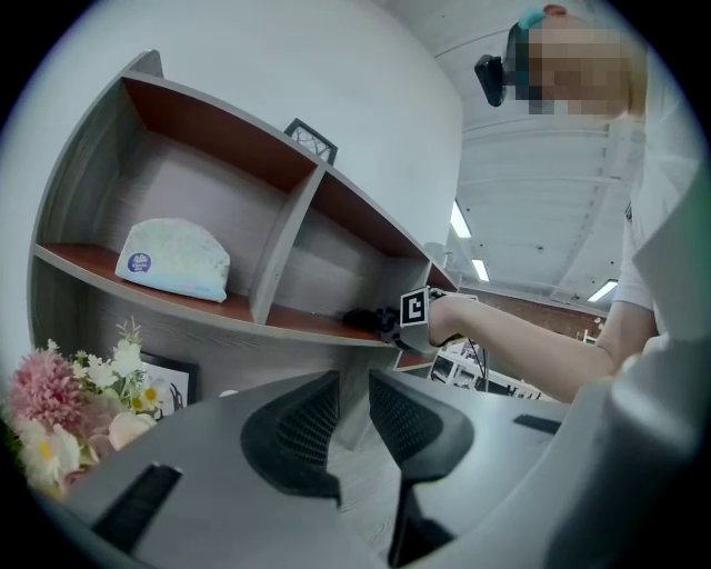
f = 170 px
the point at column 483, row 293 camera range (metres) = 3.82
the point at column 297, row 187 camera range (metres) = 0.24
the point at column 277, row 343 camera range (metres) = 0.32
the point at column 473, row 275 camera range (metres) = 3.97
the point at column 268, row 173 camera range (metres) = 0.22
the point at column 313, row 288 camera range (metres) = 0.35
